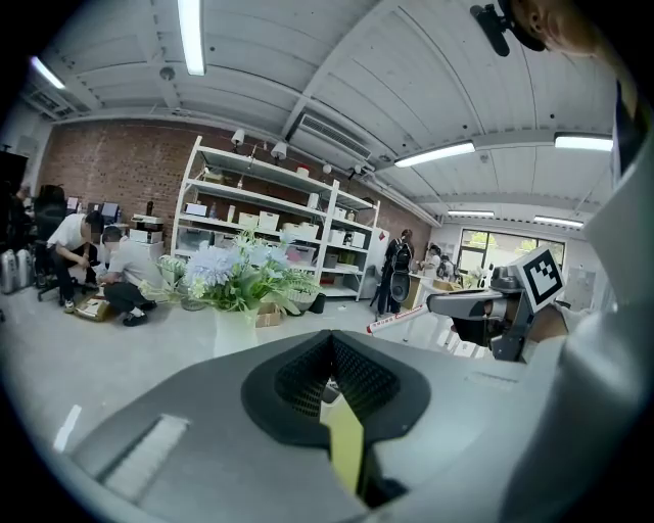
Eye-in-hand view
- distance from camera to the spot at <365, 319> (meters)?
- The depth is 2.187 meters.
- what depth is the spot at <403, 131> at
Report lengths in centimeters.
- Depth: 168.6 centimeters.
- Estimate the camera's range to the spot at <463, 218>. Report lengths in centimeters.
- Looks like 404.9 centimeters.
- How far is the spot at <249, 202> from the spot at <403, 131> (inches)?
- Straight line: 97.4 inches.
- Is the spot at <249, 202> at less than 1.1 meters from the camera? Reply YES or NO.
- NO
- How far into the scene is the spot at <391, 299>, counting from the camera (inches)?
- Roughly 98.1 inches.
